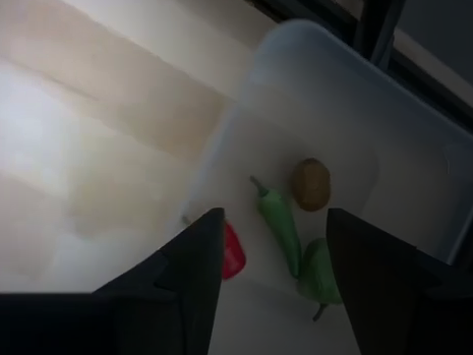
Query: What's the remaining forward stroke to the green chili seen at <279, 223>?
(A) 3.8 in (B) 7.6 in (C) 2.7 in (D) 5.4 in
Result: (C) 2.7 in
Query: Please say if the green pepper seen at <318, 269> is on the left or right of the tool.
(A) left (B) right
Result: (B) right
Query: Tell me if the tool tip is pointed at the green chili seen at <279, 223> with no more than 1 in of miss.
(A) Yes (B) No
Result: (B) No
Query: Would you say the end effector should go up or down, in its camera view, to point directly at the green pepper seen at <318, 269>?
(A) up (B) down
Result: (B) down
